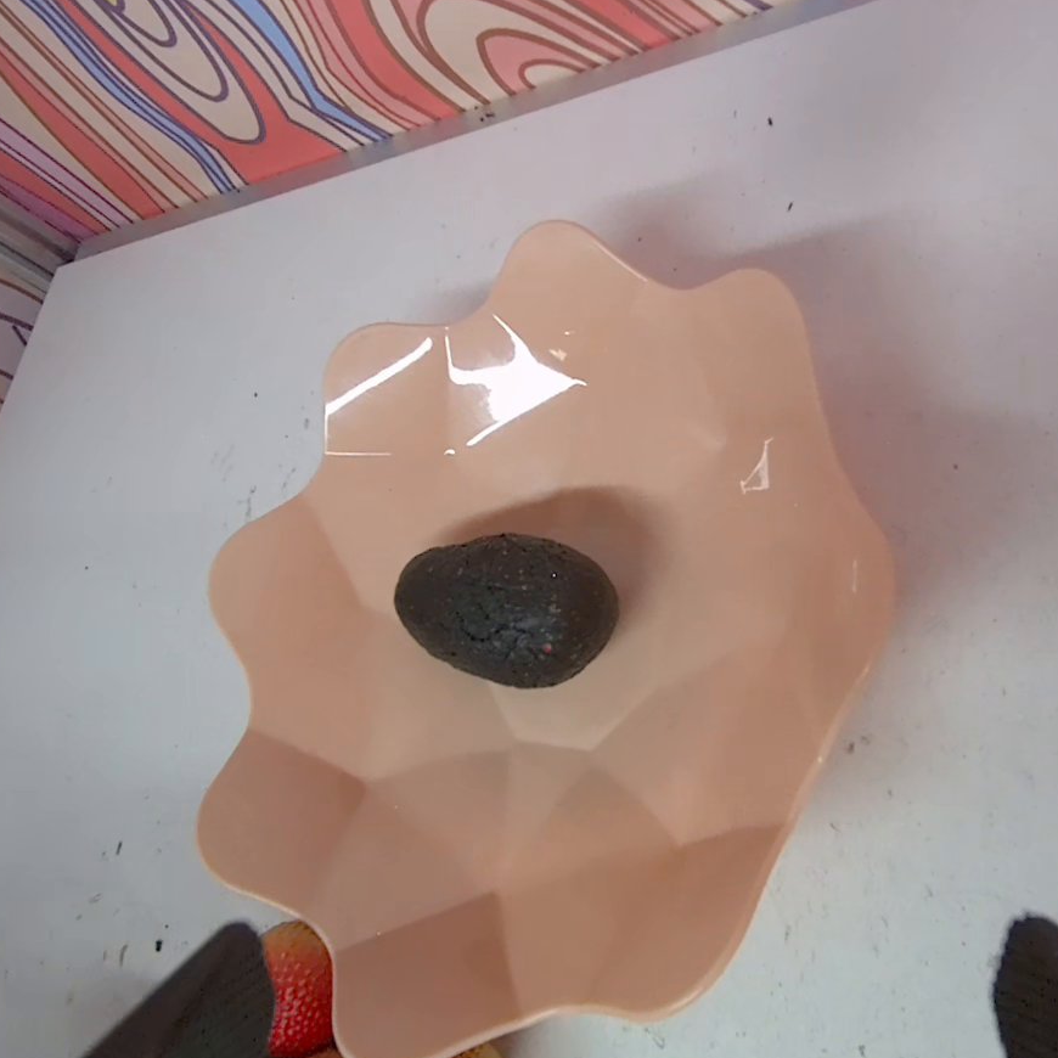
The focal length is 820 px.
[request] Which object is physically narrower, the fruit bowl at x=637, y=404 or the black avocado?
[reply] black avocado
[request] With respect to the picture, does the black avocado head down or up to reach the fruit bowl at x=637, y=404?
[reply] up
